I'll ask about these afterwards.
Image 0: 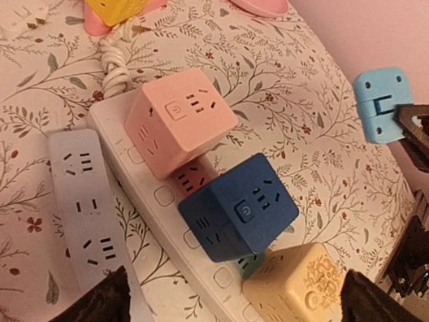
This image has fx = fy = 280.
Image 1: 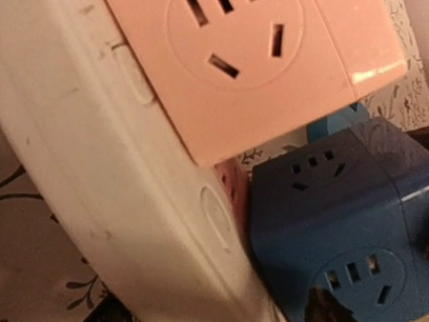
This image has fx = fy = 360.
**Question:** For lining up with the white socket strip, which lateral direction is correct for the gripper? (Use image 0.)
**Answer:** left

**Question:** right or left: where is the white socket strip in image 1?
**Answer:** left

